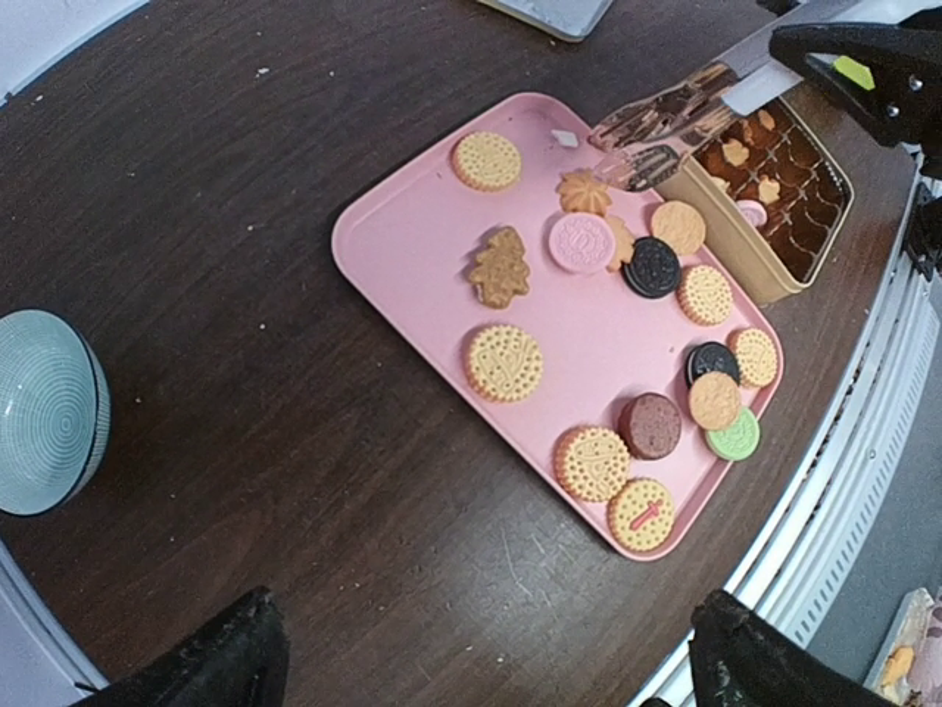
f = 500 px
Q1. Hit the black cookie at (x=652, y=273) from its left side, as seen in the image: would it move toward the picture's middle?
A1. no

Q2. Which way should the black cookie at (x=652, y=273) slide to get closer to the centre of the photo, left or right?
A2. left

